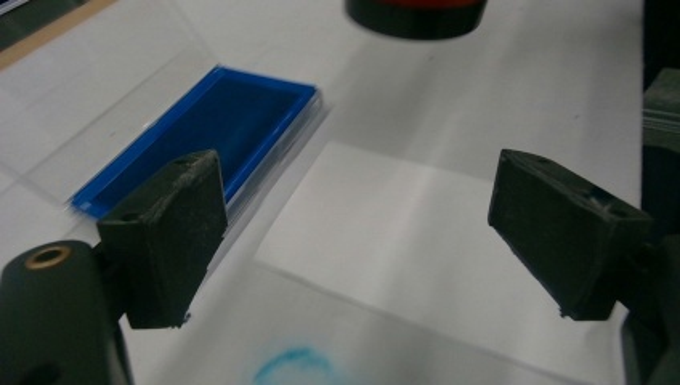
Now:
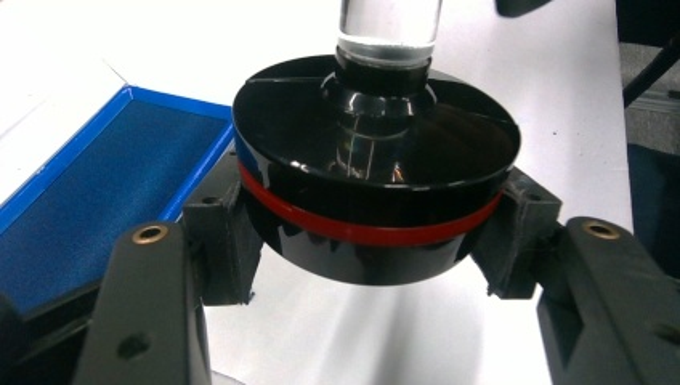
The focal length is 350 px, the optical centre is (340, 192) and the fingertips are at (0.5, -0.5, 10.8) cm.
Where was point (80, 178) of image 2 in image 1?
[183, 132]
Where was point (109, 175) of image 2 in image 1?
[206, 130]
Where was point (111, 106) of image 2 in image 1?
[205, 82]
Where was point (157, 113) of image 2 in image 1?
[242, 88]
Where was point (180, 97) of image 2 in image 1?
[261, 77]
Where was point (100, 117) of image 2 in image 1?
[196, 89]
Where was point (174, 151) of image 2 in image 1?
[256, 115]
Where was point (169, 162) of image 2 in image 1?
[253, 122]
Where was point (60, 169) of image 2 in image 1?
[167, 125]
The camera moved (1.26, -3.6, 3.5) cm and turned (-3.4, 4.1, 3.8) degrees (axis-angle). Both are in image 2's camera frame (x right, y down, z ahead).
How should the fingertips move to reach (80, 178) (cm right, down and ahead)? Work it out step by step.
Same point in image 1: (183, 132)
Lens distortion: small
With the camera's turn undone = (183, 132) rotated by (3.4, -4.1, -3.8) degrees = (145, 120)
Disparity in x = 145 − 80 = 65 px
Pixels from centre = 145 − 340 = -195 px
Depth = (focal length × move right − pixels from centre × move ahead) / disparity = (350 × 1.26 − (-195) × 3.5) / 65 = (441 − (-682.5)) / 65 = 1123.5 / 65 = 17.3 cm
Right of the camera = (x − centre x) × depth / focal length = (80 − 340) × 17.3 / 350 = -12.9 cm
Down from the camera = (y − centre y) × depth / focal length = (178 − 192) × 17.3 / 350 = -0.7 cm
From the fingertips = (right, down, depth) − fingertips = (-12.9, -0.7, 17.3) − (0.5, -0.5, 10.8) = (-13.4, -0.2, 6.5) cm
If I closed now, would that point be between the fingertips? no
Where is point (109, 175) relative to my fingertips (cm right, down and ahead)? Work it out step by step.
Same point in image 1: (206, 130)
Lens distortion: small
With the camera's turn undone = (206, 130) rotated by (3.4, -4.1, -3.8) degrees = (170, 116)
Disparity in x = 170 − 109 = 61 px
Pixels from centre = 170 − 340 = -170 px
Depth = (focal length × move right − pixels from centre × move ahead) / disparity = (350 × 1.26 − (-170) × 3.5) / 61 = (441 − (-595)) / 61 = 1036 / 61 = 17.0 cm
Right of the camera = (x − centre x) × depth / focal length = (109 − 340) × 17.0 / 350 = -11.2 cm
Down from the camera = (y − centre y) × depth / focal length = (175 − 192) × 17.0 / 350 = -0.8 cm
From the fingertips = (right, down, depth) − fingertips = (-11.2, -0.8, 17.0) − (0.5, -0.5, 10.8) = (-11.7, -0.3, 6.2) cm
If I closed now, would that point be between the fingertips? no
